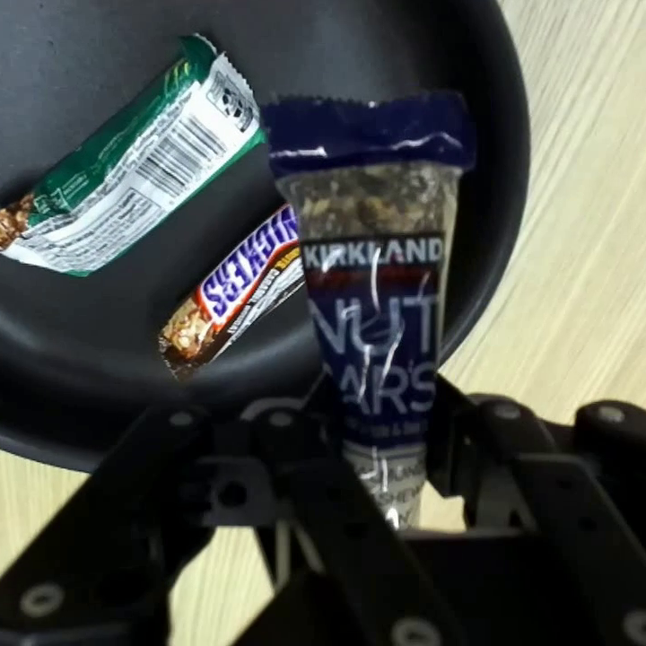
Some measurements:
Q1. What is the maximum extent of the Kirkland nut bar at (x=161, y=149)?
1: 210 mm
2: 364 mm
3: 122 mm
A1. 3: 122 mm

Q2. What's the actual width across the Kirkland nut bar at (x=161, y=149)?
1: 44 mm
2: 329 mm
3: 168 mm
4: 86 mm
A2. 1: 44 mm

